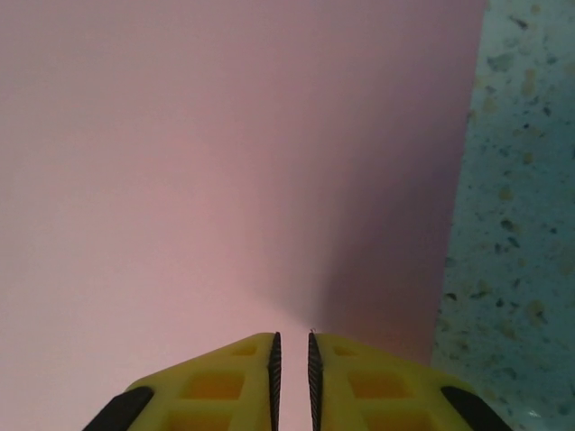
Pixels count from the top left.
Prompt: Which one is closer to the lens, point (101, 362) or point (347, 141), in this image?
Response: I'd say point (347, 141).

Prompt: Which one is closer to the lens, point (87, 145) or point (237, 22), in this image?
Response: I'd say point (237, 22).

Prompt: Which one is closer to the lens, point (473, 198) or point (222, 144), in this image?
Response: I'd say point (473, 198).

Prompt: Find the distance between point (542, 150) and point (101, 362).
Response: My estimate is 7.6 inches.

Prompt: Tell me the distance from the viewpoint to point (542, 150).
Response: Point (542, 150) sits about 2.7 inches away.

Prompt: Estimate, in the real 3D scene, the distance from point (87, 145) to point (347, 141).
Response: Looks like 4.4 inches.

